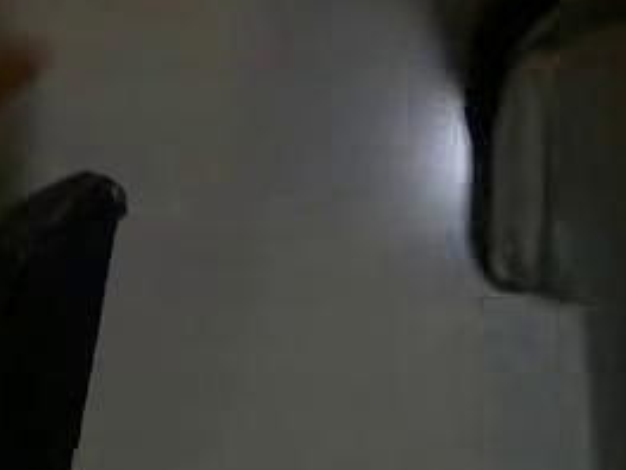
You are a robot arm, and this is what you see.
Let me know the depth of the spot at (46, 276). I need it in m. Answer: approximately 0.089 meters
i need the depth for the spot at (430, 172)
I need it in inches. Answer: approximately 26.8 inches
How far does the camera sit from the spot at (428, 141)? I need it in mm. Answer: approximately 675 millimeters
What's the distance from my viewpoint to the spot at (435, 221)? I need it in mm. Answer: approximately 692 millimeters
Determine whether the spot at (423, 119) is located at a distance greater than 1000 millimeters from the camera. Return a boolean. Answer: false
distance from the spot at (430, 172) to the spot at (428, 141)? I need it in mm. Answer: approximately 22 millimeters
